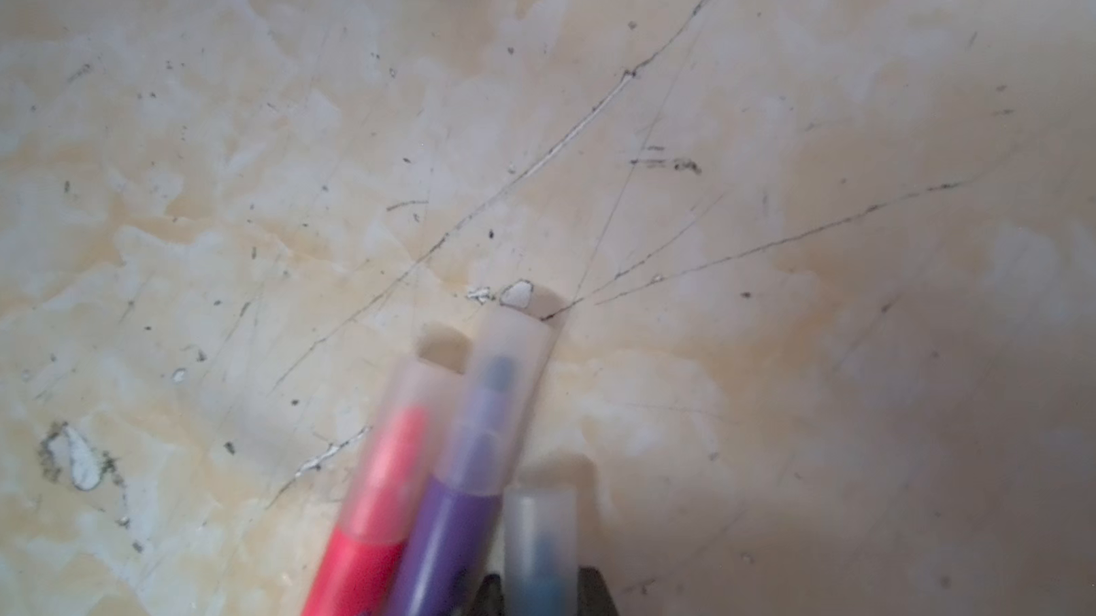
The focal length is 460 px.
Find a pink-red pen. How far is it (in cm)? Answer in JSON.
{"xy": [368, 540], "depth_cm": 9.5}
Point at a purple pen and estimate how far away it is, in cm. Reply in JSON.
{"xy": [463, 491], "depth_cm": 9.4}
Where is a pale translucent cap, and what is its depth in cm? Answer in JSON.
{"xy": [404, 440], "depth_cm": 9.9}
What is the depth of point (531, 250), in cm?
10.8
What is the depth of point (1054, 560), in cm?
8.9
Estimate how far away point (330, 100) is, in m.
0.119
